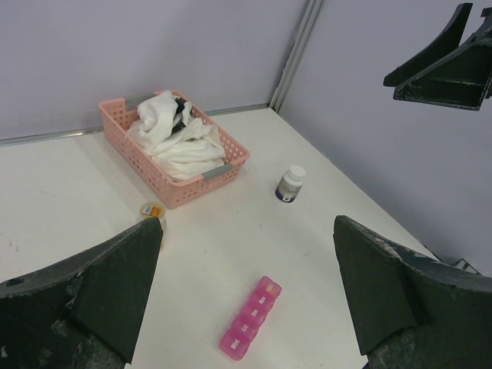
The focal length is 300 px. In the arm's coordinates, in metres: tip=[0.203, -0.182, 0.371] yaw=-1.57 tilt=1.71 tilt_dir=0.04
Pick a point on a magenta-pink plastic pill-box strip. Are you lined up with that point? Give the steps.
Magenta-pink plastic pill-box strip: pixel (238, 337)
Going straight down, the gripper lands: below the picture
Offset right in the picture ≈ 0.087 m
Offset up in the picture ≈ 0.075 m
Picture right, in the arm's axes = (cos(yaw), sin(yaw)) = (cos(-1.57), sin(-1.57)) = (0.001, -1.000)
Picture up, in the arm's axes = (-sin(yaw), cos(yaw)) = (1.000, 0.001)
Move = offset right · picture right + offset up · picture up = 0.087 · (0.001, -1.000) + 0.075 · (1.000, 0.001) = (0.075, -0.087) m
Target = tip + move = (0.203, -0.182) + (0.075, -0.087) = (0.278, -0.269) m
Length of the move = √(0.075² + (-0.087)²) = 0.115 m
Lined up (within 0.02 m)? 0.115 ≥ 0.02, so no
